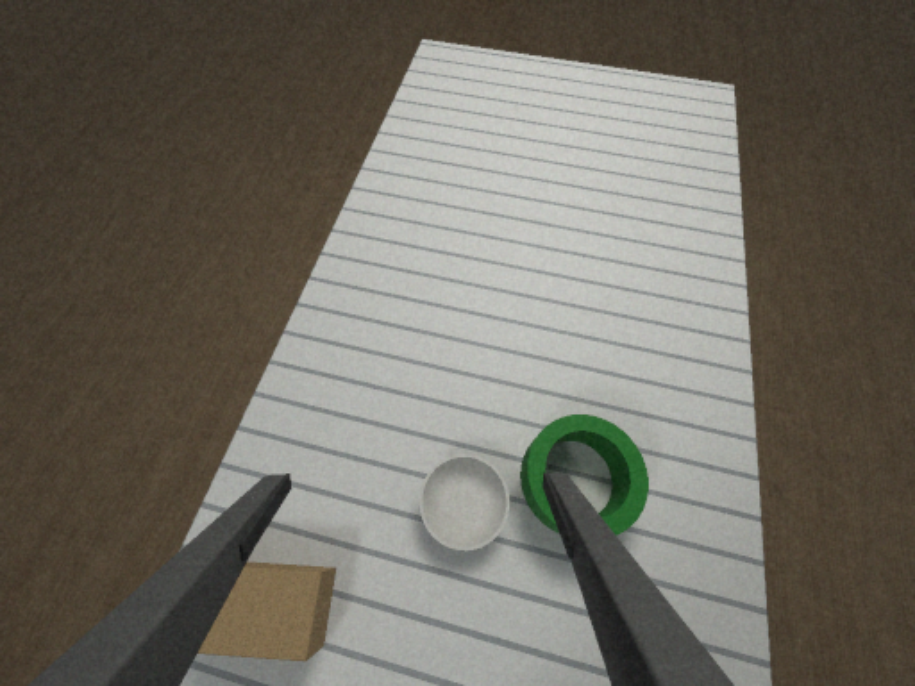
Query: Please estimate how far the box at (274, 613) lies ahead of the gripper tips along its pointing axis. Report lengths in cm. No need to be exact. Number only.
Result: 14
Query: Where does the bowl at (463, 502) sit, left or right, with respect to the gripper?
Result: right
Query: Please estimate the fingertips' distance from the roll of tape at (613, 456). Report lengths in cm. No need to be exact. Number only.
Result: 32
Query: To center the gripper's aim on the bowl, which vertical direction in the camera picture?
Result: down
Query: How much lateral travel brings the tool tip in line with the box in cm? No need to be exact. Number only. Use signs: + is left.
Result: 13
